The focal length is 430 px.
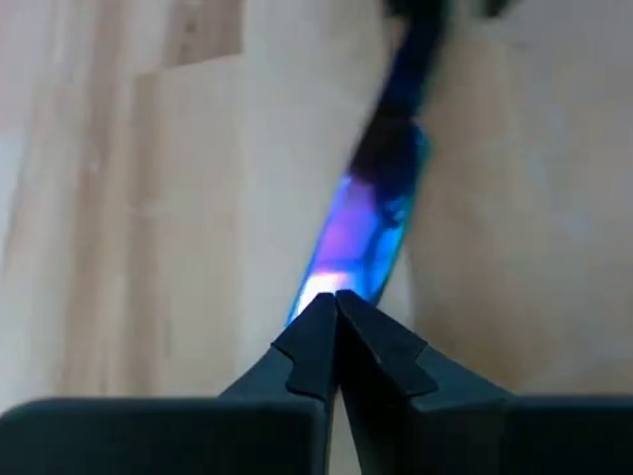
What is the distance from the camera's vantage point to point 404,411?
2.33 inches

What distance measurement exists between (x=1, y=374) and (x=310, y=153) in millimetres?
110

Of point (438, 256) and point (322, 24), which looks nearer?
point (438, 256)

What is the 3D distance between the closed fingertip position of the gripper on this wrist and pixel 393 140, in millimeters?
48

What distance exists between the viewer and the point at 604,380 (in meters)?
0.091

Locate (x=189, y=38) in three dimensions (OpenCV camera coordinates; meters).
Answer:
(-0.041, -0.065, 0.137)

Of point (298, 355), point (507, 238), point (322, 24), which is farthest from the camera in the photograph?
point (322, 24)

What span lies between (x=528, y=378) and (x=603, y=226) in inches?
1.51

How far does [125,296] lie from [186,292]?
18 mm

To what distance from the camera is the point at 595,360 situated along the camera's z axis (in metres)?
0.092

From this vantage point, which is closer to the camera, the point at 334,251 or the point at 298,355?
the point at 298,355

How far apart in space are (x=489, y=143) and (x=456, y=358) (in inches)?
2.11

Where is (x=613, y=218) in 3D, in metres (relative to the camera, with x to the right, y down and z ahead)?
(0.067, -0.004, 0.098)

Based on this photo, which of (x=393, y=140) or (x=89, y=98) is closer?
(x=393, y=140)

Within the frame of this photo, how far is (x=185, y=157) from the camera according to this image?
0.411 ft

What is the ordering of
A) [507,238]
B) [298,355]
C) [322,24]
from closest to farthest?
[298,355], [507,238], [322,24]

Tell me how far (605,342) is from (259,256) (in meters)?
0.081

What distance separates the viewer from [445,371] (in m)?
0.065

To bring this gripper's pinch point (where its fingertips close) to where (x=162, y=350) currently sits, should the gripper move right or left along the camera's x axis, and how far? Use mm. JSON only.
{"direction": "left", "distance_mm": 45}

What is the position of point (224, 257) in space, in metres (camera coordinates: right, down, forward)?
(-0.024, 0.005, 0.111)

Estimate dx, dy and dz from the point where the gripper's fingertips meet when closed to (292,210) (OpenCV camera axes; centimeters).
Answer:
(-1.3, -2.7, 0.5)

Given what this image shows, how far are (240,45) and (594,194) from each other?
0.106 meters

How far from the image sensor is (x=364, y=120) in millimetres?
117

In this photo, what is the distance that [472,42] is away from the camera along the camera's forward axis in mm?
116

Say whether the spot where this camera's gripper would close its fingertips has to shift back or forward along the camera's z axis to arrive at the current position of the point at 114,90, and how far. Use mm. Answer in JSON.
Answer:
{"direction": "forward", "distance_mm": 28}

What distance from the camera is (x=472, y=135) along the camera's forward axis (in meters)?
0.110

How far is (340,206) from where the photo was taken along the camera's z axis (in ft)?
0.368
